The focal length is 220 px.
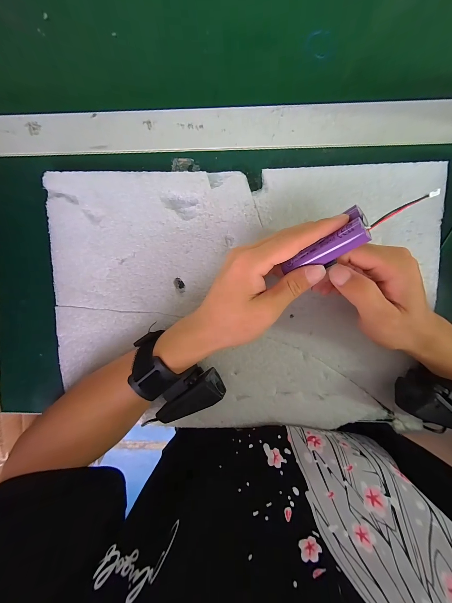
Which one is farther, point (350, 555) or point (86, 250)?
point (86, 250)

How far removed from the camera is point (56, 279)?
24.4 centimetres

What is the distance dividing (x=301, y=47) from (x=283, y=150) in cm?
65.6

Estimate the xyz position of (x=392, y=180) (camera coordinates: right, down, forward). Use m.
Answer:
(0.165, -0.120, 0.211)

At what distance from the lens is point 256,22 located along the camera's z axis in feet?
1.872

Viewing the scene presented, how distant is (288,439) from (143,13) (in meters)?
0.943

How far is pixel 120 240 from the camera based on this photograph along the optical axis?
9.20 inches

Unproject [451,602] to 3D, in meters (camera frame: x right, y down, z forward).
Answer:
(0.140, 0.185, 0.139)

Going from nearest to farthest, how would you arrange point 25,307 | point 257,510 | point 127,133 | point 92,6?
point 257,510 < point 127,133 < point 25,307 < point 92,6

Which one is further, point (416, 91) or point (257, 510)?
point (416, 91)

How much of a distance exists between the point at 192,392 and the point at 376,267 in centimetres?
19.0

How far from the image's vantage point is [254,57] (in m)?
0.618

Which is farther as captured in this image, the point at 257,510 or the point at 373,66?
the point at 373,66

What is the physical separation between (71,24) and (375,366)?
85.0 cm

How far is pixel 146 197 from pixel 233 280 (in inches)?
5.59

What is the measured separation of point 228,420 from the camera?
25.7cm

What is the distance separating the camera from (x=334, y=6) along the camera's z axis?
503 mm

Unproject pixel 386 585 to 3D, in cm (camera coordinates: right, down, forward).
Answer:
(10.5, 18.6, 14.7)

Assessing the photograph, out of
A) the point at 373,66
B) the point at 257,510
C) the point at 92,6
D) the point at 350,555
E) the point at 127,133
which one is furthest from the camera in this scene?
the point at 373,66

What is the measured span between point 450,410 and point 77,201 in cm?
41.8

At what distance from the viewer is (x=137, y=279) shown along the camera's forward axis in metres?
0.239

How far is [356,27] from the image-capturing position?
504 millimetres

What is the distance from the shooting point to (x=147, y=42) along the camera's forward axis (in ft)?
1.835
